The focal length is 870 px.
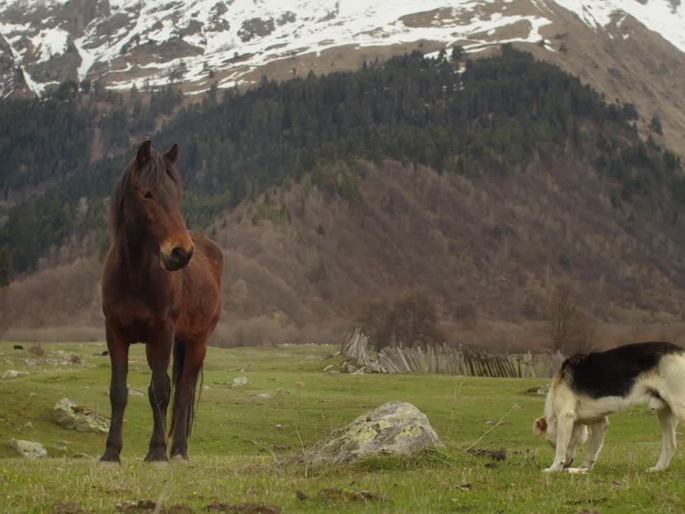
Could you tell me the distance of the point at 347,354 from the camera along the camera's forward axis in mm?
52624

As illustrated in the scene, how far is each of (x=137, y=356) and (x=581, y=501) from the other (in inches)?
1772

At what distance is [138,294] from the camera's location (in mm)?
11341

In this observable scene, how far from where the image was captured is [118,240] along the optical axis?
11468 mm

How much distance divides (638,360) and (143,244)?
6400mm

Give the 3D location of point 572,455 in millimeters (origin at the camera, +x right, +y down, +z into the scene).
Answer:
(2903, 2498, 10931)

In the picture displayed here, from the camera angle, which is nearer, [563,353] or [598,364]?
[598,364]

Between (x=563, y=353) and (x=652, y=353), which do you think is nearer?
(x=652, y=353)

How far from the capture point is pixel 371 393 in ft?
120

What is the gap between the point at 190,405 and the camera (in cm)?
1391

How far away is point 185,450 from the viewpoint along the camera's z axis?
13.4m

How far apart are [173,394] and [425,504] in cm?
625

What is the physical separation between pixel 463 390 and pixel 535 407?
723cm

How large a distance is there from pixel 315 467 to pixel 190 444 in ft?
39.8

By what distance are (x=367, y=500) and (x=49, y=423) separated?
1517cm

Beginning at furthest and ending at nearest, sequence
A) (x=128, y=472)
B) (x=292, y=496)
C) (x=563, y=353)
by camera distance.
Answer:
1. (x=563, y=353)
2. (x=128, y=472)
3. (x=292, y=496)

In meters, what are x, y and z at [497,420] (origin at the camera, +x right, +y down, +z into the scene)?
(5.07, 5.35, 28.33)

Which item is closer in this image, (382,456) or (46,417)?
(382,456)

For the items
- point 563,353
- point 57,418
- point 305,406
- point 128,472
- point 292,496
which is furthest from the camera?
point 563,353

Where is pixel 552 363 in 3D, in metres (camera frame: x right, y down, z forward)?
(11.73, 5.92, 48.38)

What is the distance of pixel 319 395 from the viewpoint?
34036 millimetres

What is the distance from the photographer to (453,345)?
61961mm

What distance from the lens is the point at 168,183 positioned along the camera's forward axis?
11238mm
